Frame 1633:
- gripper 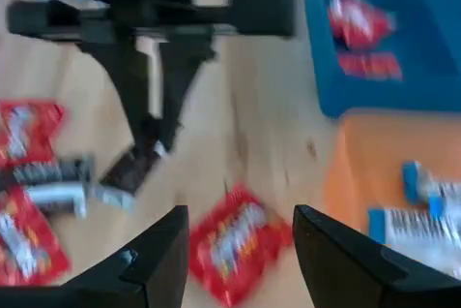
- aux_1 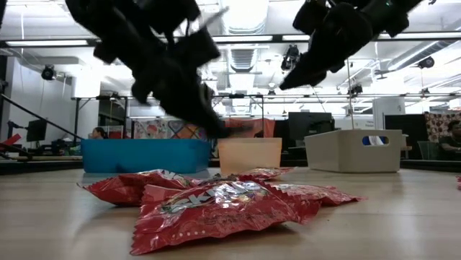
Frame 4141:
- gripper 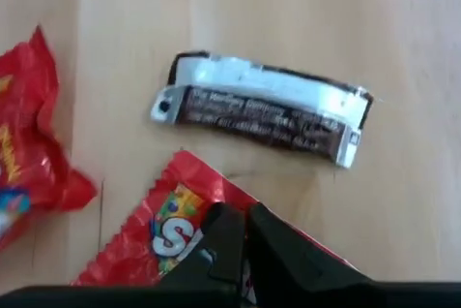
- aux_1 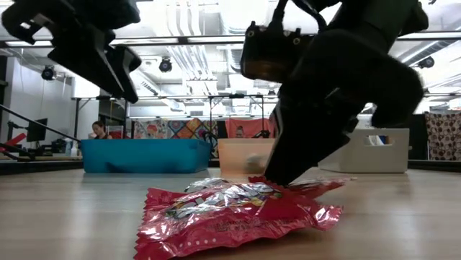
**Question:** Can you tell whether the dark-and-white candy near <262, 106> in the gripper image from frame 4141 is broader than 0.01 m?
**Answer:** Yes

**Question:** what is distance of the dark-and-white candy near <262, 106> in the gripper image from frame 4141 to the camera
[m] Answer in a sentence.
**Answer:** In camera coordinates, the dark-and-white candy near <262, 106> in the gripper image from frame 4141 has a depth of 0.109 m.

